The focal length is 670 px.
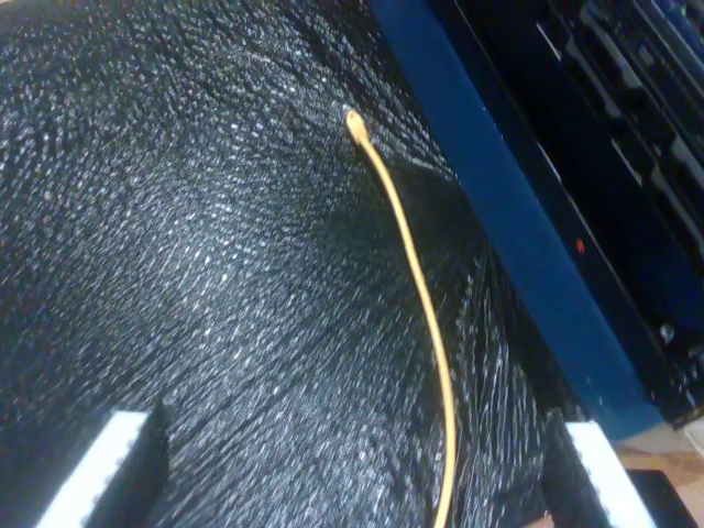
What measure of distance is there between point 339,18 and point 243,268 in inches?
10.32

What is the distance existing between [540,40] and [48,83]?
0.399m

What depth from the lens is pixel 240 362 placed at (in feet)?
1.546

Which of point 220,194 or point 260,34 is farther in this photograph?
point 260,34

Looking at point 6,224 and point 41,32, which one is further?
point 41,32

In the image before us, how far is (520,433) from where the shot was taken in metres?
0.462

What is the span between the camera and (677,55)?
0.382m

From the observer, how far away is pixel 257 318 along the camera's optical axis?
0.487 metres

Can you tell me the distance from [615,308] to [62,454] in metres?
0.403

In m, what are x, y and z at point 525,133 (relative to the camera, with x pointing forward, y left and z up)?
(0.566, -0.139, 0.108)

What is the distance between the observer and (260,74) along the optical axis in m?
0.583

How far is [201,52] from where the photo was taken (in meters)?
0.588

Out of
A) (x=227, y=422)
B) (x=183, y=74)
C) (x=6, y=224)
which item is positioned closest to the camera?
(x=227, y=422)

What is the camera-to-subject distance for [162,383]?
1.518 feet

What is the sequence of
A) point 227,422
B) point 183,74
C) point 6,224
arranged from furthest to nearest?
point 183,74, point 6,224, point 227,422

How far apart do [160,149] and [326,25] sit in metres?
0.191

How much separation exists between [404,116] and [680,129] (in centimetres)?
23.9

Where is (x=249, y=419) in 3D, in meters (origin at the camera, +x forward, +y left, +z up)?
(0.454, 0.075, -0.107)

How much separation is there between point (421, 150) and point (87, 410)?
32.3 cm

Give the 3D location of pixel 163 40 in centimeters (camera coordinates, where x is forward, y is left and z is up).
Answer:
(58.9, 17.2, 19.4)

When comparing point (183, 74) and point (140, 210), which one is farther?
point (183, 74)

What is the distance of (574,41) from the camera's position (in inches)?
18.19

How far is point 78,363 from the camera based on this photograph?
466mm
